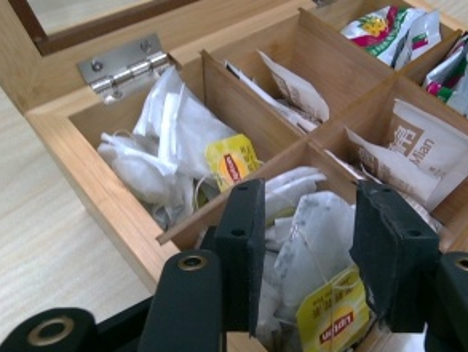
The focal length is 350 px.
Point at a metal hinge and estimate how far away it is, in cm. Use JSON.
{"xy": [122, 69], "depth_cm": 15.5}
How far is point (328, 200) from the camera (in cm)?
10.4
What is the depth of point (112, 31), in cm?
14.7
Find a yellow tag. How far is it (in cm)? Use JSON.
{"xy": [229, 152], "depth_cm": 15.2}
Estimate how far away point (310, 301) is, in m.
0.100
